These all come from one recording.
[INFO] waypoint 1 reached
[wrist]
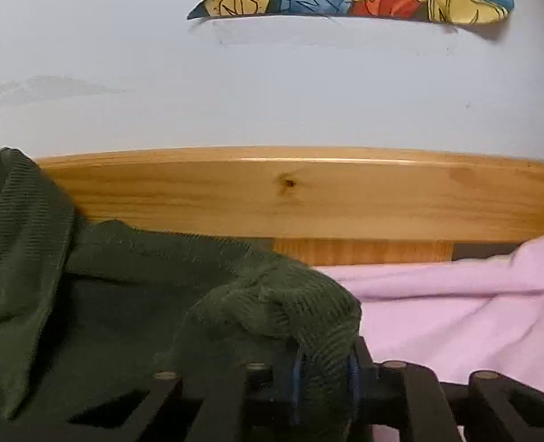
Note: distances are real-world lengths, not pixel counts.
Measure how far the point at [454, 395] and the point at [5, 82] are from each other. About 43.8 cm, straight-line.
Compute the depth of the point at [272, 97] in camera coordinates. Close to 31.8 cm.
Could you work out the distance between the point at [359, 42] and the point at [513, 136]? Around 14.8 cm, point to point.
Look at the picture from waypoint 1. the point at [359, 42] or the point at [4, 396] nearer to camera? The point at [4, 396] is closest.
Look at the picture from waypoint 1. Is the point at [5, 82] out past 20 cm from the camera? yes
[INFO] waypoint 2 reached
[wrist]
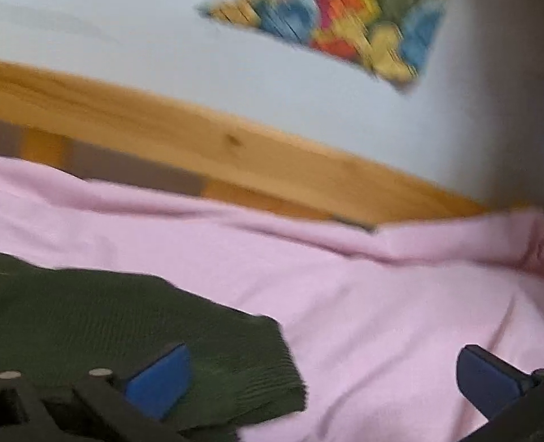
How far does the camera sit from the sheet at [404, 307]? The sheet at [404, 307] sits about 28.3 cm away.
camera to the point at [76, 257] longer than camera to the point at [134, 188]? no
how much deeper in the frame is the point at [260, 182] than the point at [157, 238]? My estimate is 5.2 cm.
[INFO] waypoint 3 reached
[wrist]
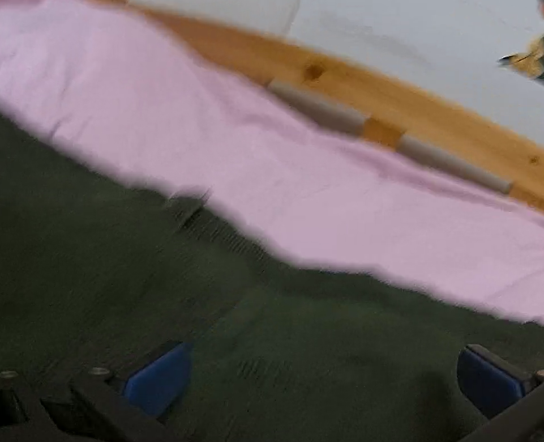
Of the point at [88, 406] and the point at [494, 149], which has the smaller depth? The point at [88, 406] is the nearer one.
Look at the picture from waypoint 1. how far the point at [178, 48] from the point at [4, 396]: About 28.0 cm apart.
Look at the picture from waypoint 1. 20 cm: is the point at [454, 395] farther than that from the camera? no
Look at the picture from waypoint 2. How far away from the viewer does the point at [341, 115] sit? It's about 43.9 cm away.
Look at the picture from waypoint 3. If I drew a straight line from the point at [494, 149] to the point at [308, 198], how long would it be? approx 23.9 cm
